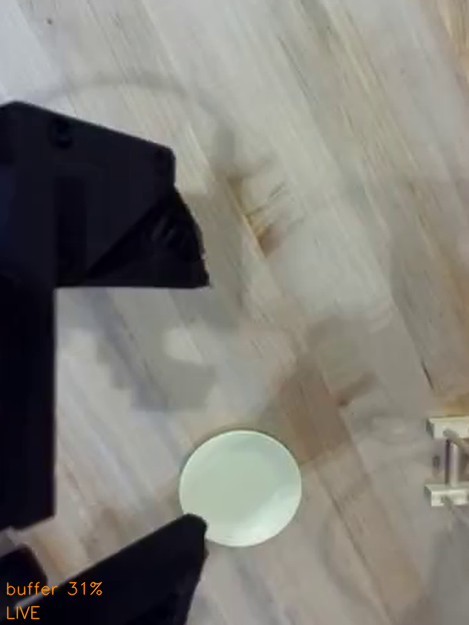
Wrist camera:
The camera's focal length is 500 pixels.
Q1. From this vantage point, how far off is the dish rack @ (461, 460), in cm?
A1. Roughly 50.3 centimeters

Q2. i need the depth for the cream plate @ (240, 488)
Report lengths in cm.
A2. Roughly 48.6 centimeters

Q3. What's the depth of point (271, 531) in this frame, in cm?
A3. Roughly 49.2 centimeters

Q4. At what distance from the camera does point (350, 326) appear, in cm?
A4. Roughly 47.0 centimeters

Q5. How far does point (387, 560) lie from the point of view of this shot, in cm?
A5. Roughly 51.7 centimeters

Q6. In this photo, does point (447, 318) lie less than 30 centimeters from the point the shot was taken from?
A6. No

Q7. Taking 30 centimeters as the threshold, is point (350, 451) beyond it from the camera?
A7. Yes

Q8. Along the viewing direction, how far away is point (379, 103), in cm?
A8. Roughly 43.6 centimeters

